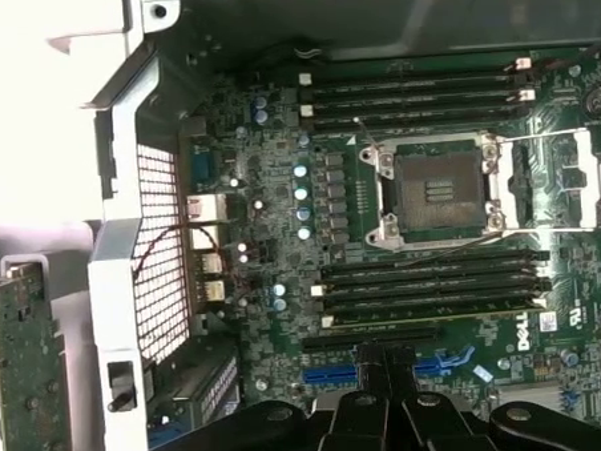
Range to the processor chip at (439,186)? Tell me briefly.
Answer: It's roughly 14 in from the lens.
narrower than 4.2 in, the processor chip at (439,186)? (yes/no)
Answer: yes
